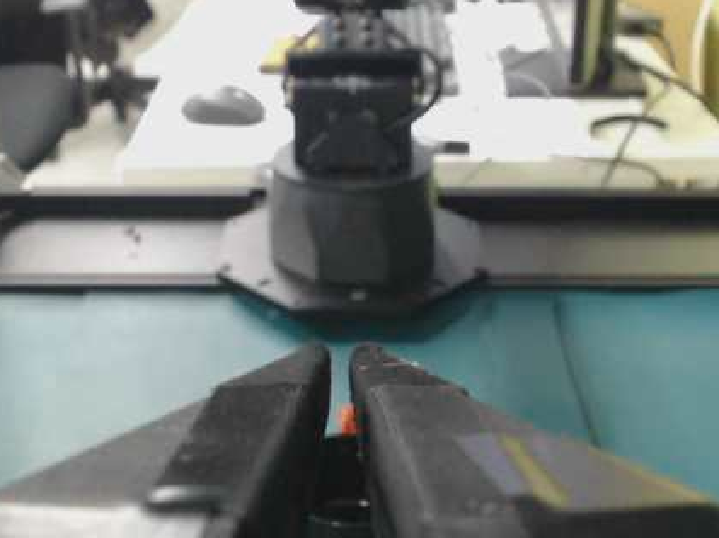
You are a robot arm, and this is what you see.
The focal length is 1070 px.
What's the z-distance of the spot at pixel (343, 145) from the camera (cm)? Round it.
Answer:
72 centimeters.
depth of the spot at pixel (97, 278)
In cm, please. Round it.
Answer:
84 centimeters.
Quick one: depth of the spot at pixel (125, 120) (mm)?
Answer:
2758 millimeters.
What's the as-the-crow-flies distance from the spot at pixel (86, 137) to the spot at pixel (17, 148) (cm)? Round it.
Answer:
60 centimeters.
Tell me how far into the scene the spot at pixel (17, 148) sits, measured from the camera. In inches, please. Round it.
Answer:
81 inches.
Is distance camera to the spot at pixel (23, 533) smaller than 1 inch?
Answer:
No.
